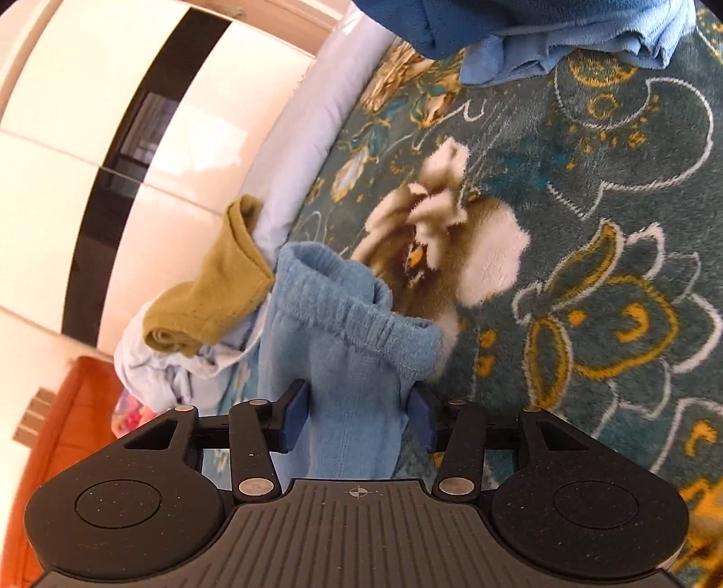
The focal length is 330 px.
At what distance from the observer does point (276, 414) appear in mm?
97

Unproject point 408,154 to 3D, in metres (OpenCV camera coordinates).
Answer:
(0.040, -0.123, 0.246)

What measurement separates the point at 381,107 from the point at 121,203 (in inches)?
68.87

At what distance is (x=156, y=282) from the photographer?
1.682m

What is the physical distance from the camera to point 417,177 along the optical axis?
224 mm

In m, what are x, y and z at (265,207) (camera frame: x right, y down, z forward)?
(-0.137, -0.152, 0.472)

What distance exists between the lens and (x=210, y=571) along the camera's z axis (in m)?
0.035

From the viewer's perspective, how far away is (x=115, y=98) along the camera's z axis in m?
1.184

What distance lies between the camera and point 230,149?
1.567 m

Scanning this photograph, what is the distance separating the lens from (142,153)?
1386mm

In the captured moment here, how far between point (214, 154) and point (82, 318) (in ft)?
4.178

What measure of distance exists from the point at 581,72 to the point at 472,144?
3.32 inches

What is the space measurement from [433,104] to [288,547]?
293mm

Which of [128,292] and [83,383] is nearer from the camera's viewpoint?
[83,383]

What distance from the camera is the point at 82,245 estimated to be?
1423 mm

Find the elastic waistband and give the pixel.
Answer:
(357, 312)

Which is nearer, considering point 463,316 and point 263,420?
point 263,420
